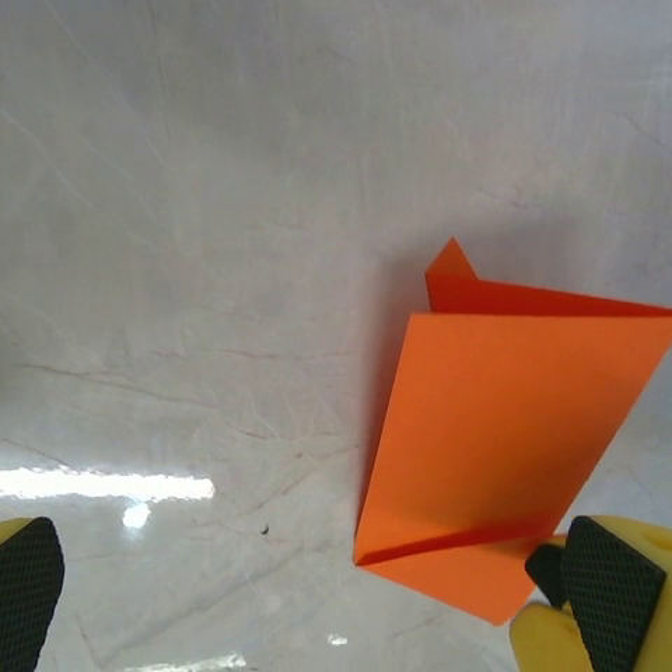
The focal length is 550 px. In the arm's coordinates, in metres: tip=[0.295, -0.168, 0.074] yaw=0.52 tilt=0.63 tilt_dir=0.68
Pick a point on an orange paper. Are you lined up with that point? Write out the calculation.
Orange paper: pixel (520, 381)
Where the gripper would land if lowered vertically: (174, 415)
Error right in the image ≈ 0.098 m
Error up in the image ≈ -0.006 m (measured parallel to the ground, though from here the point appears above the landing spot)
Image right, in the arm's axes = (cos(yaw), sin(yaw)) = (cos(0.52), sin(0.52)) = (0.868, 0.497)
Image up, in the arm's axes = (-sin(yaw), cos(yaw)) = (-0.497, 0.868)
Move = error right × image right + error up × image up = 0.098 × (0.868, 0.497) + (-0.006) × (-0.497, 0.868) = (0.088, 0.043) m
Goal = tip + move = (0.295, -0.168) + (0.088, 0.043) = (0.383, -0.125) m
Distance to move = √(0.088² + 0.043²) = 0.098 m
Lined up (within 0.02 m)? 0.098 ≥ 0.02, so no
